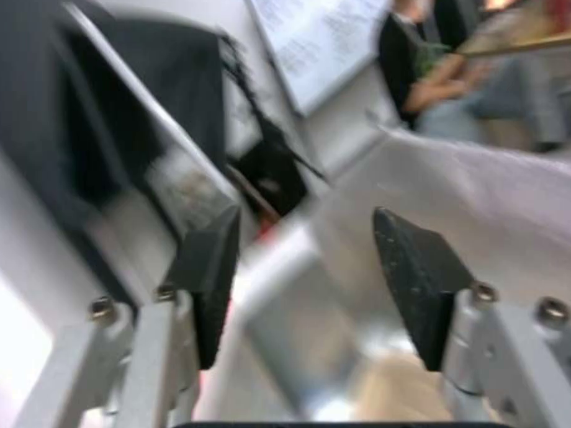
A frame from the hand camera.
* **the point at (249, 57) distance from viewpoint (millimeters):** 2278
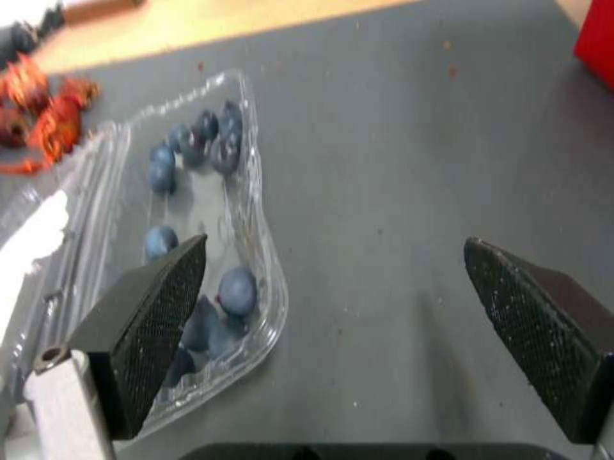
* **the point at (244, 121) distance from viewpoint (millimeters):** 269
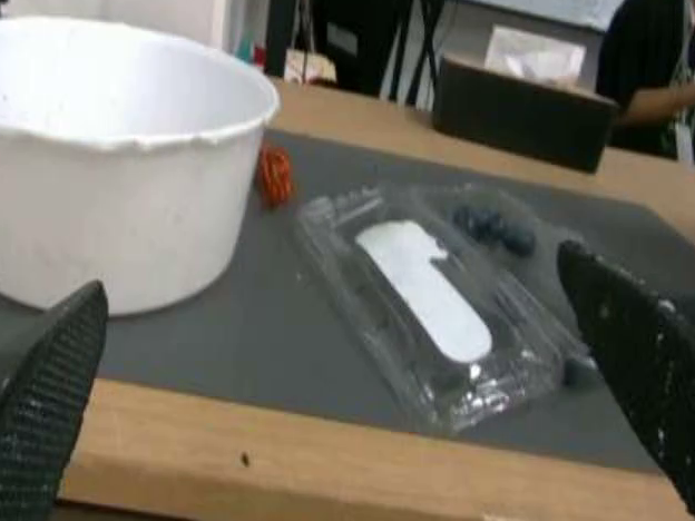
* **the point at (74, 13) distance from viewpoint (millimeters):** 747
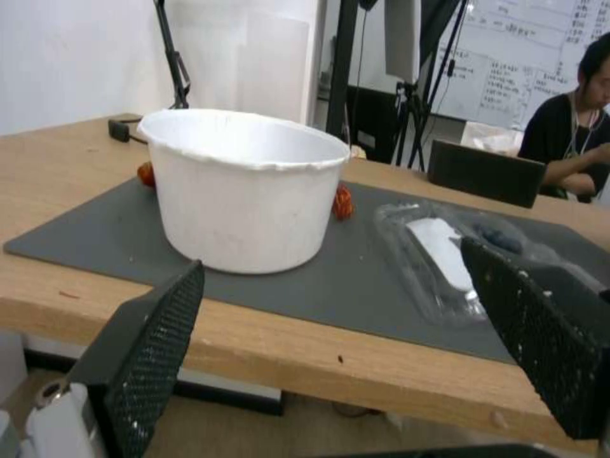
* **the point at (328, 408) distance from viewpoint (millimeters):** 1168
